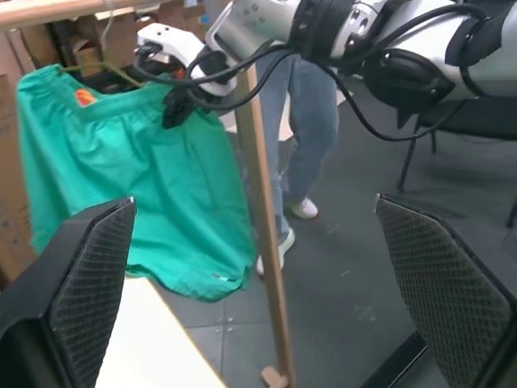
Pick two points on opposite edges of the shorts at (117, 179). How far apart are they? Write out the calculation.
True size ≈ 28.9 cm
Endpoints: (21, 161), (248, 205)
Apparent size = √((248 - 21)² + (205 - 161)²) = 231 px
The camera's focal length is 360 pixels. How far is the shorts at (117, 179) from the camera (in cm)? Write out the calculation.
Depth = focal length × true size / apparent size = 360 × 28.9 / 231 = 45.0 cm
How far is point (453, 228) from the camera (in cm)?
7.4
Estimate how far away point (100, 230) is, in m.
0.079
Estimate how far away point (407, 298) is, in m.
0.091
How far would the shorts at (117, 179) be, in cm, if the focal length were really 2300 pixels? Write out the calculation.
Depth = focal length × true size / apparent size = 2300 × 28.9 / 231 = 287.7 cm
